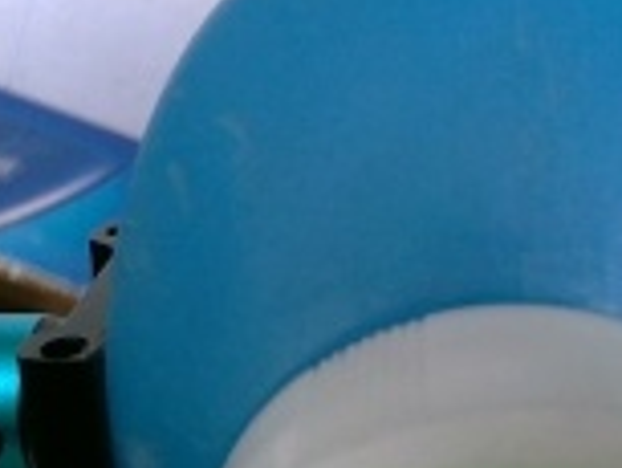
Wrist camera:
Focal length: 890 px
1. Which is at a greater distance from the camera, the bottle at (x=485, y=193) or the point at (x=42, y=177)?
The point at (x=42, y=177).
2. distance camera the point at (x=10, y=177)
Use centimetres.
Approx. 28.8 centimetres.
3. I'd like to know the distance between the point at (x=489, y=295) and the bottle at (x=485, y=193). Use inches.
Approx. 0.4 inches.
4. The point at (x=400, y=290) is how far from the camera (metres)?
Approx. 0.077 metres.
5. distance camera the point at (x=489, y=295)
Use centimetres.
Approx. 7.6 centimetres.
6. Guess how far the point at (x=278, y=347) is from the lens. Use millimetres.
Approx. 80 millimetres.
